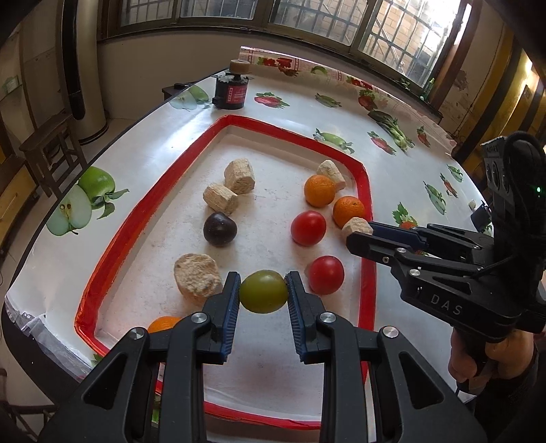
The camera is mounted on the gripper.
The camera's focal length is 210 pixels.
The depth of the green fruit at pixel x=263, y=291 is 11 centimetres.
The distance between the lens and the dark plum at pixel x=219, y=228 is 16 centimetres.
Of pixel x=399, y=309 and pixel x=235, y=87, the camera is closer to pixel x=399, y=309.
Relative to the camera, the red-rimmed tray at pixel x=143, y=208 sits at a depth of 16 centimetres.
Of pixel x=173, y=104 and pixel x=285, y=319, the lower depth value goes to pixel x=285, y=319.
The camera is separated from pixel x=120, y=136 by 21 centimetres.
